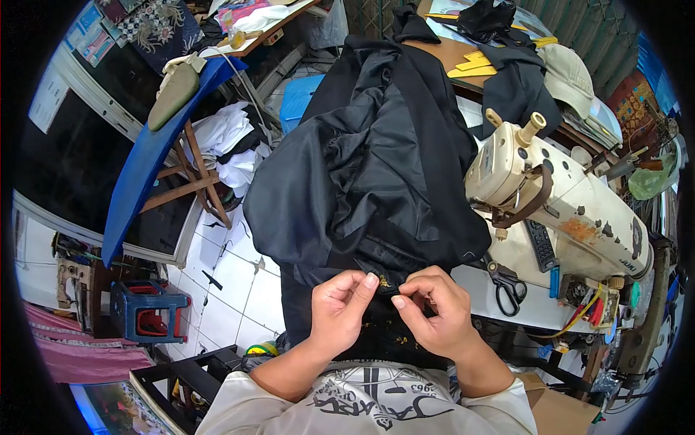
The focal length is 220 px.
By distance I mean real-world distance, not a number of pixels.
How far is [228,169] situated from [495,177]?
109.5cm

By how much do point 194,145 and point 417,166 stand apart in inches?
35.75

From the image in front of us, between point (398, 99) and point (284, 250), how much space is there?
30.7 cm

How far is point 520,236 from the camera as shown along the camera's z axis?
1.137ft

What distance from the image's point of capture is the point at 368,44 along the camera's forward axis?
0.38 meters

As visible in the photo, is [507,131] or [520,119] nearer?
[507,131]

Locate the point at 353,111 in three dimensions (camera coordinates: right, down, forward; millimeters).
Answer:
(-3, -189, 365)

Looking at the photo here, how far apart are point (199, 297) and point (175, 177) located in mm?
813

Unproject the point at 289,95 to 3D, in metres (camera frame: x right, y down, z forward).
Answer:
(-0.289, -0.542, 0.848)

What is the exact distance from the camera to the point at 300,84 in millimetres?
885

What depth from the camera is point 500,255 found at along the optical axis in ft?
1.12

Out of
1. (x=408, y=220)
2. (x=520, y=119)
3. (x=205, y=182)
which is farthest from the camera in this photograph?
(x=205, y=182)

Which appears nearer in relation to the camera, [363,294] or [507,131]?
[507,131]

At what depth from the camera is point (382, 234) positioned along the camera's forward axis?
0.27m

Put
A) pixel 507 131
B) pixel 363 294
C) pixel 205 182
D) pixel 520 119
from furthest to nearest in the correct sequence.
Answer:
pixel 205 182 > pixel 520 119 > pixel 363 294 > pixel 507 131

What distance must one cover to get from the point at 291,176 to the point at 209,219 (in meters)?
1.39

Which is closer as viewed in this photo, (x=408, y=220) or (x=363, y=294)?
(x=363, y=294)

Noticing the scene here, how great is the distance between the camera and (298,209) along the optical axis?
0.854ft

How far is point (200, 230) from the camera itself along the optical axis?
128.5 cm

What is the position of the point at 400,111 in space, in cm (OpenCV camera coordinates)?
(7.8, -17.9, 34.0)

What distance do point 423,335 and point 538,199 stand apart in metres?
0.18

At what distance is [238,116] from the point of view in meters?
0.90

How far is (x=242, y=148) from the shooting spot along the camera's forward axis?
3.109 feet
